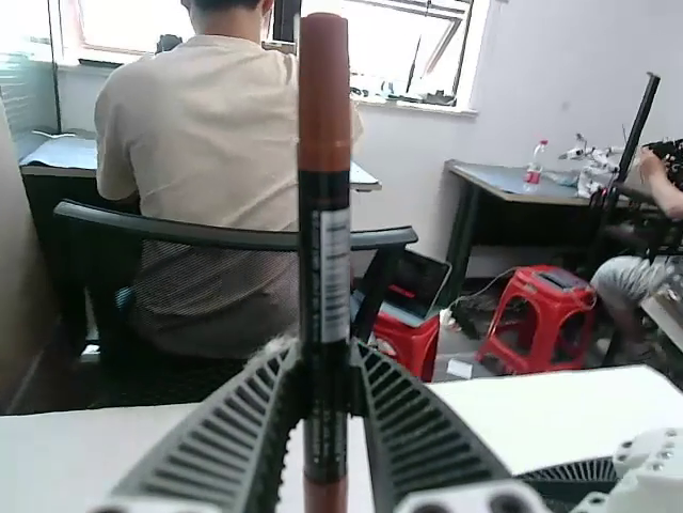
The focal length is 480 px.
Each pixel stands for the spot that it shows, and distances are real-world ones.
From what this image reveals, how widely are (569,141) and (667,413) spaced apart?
2.207 meters

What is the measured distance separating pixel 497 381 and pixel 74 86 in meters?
2.034

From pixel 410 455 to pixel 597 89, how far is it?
9.108ft

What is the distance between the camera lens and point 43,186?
51.02 inches

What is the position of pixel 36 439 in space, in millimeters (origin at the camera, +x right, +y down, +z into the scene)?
(-314, 185, 495)

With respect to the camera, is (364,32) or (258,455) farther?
(364,32)

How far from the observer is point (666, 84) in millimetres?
2444

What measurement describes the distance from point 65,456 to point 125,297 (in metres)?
0.359

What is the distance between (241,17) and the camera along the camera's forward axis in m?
0.819

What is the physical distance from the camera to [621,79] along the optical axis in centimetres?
240.8

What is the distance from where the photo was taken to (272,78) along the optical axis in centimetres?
80.7

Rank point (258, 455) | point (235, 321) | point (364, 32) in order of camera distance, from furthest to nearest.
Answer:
point (364, 32), point (235, 321), point (258, 455)

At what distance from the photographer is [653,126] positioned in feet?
8.261

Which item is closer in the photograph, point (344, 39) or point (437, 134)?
point (344, 39)

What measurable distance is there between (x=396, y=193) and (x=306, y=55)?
2.337 metres

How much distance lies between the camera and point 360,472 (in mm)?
474

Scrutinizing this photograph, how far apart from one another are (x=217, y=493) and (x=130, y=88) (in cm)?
82.5

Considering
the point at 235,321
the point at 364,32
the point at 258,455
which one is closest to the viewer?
the point at 258,455

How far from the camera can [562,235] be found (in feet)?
7.691

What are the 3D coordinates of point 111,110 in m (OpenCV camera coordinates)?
(-0.377, -0.242, 0.790)

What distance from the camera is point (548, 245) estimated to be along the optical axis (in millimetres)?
2376

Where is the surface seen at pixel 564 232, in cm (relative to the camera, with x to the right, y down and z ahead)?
(107.0, -12.8, 233.7)

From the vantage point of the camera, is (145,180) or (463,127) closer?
(145,180)
